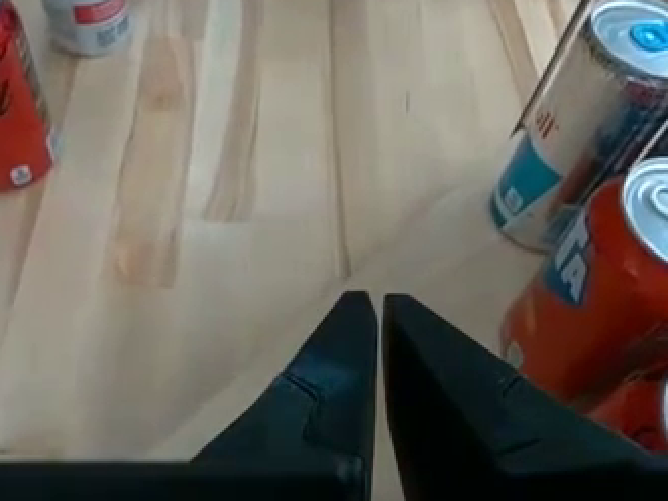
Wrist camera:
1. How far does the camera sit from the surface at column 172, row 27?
497 millimetres from the camera.
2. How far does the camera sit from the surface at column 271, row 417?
66 millimetres from the camera.
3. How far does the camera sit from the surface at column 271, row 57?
493 millimetres from the camera.
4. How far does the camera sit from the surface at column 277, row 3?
527 millimetres from the camera.
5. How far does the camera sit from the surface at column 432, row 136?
469 millimetres from the camera.
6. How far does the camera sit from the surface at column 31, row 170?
390 millimetres from the camera.
